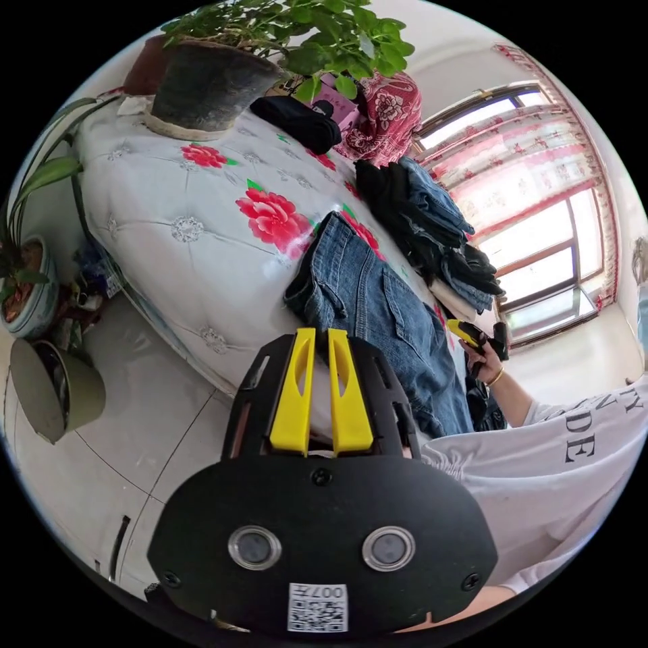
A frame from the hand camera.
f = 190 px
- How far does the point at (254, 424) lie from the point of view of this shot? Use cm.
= 6.5
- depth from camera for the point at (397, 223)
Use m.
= 0.588
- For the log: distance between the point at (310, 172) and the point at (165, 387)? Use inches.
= 41.2
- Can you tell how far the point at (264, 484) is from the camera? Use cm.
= 4.3
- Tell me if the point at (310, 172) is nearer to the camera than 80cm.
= Yes
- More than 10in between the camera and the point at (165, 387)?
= Yes
